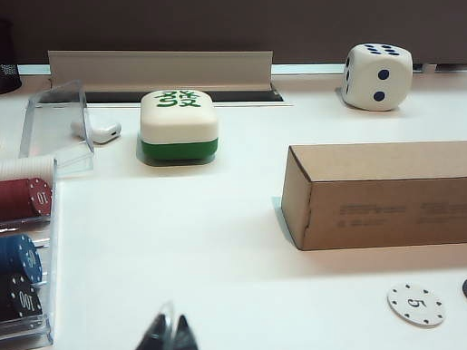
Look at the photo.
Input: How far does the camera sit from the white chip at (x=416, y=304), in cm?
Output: About 29.5 cm
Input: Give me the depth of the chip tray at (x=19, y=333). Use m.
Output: About 0.250 m
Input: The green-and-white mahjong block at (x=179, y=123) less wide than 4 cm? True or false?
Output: False
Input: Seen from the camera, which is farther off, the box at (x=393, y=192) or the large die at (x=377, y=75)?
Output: The large die
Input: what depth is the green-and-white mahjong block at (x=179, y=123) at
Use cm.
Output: About 43.4 cm
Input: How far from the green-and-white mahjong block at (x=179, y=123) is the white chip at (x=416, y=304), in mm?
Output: About 269 mm
